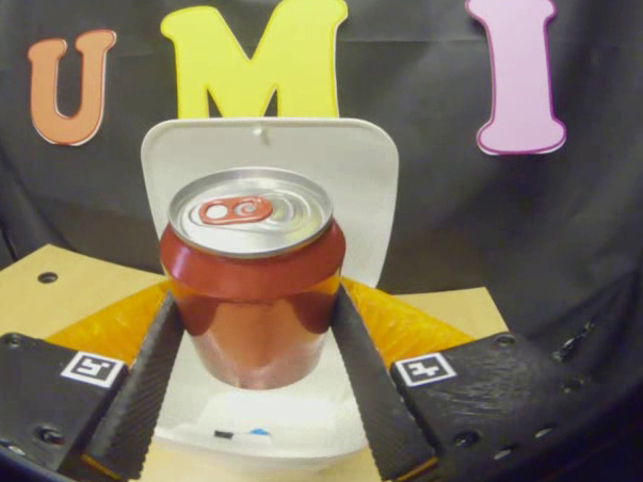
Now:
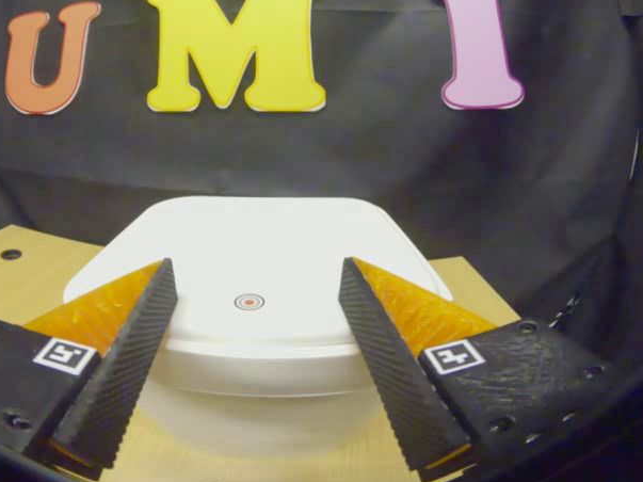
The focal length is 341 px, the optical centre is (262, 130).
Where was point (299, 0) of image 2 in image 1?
[322, 32]
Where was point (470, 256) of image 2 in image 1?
[491, 288]
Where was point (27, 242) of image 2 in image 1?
[62, 264]
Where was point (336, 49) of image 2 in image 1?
[364, 85]
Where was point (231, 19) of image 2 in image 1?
[250, 54]
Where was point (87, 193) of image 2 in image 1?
[120, 223]
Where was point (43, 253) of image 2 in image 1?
[78, 276]
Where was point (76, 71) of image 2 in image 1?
[97, 103]
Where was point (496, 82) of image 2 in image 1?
[537, 125]
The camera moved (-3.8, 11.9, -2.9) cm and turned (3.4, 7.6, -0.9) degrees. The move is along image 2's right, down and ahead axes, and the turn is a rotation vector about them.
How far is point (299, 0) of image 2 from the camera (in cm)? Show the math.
Match in image 1: (322, 32)
Lens distortion: too large to triangulate
Depth ≈ 60.2 cm
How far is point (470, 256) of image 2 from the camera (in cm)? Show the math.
Match in image 1: (491, 288)
Lens distortion: too large to triangulate
Depth ≈ 59.8 cm
